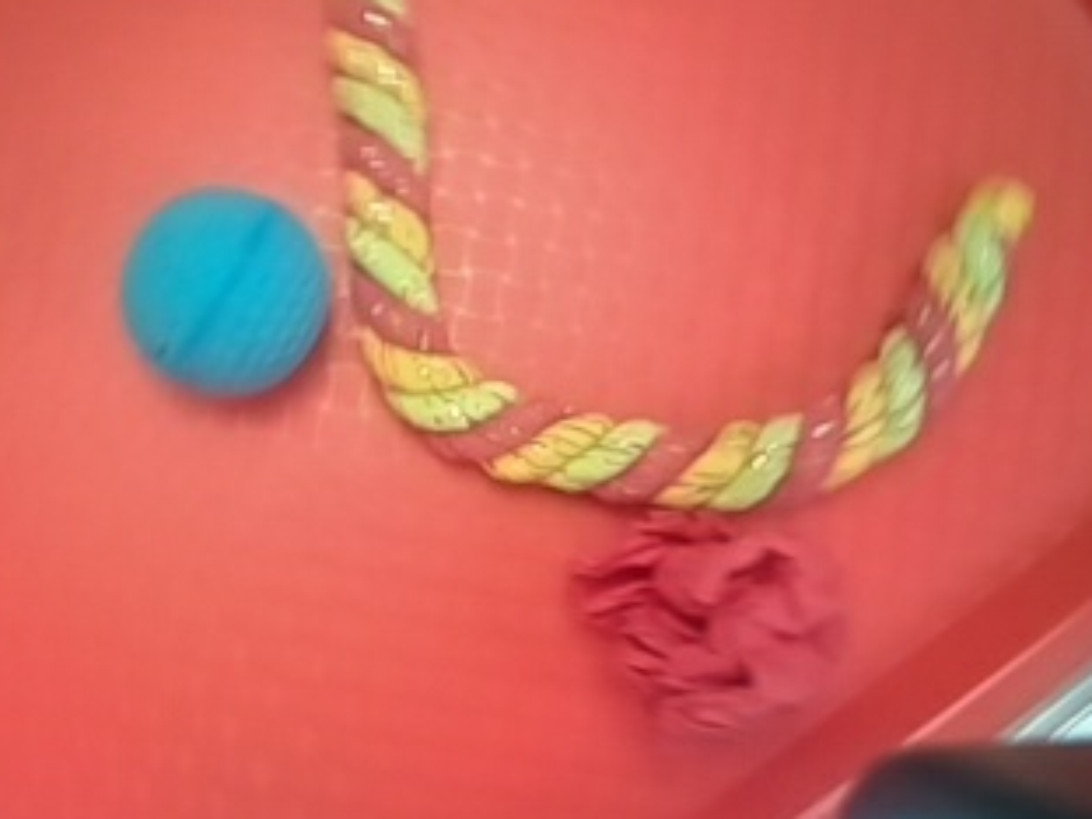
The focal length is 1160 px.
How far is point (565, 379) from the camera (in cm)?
24.2
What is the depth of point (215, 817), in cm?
23.9
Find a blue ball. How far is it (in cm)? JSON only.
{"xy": [229, 281], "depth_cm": 20.9}
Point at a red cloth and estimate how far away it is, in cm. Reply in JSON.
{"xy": [726, 628], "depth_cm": 20.7}
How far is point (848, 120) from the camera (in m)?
0.244
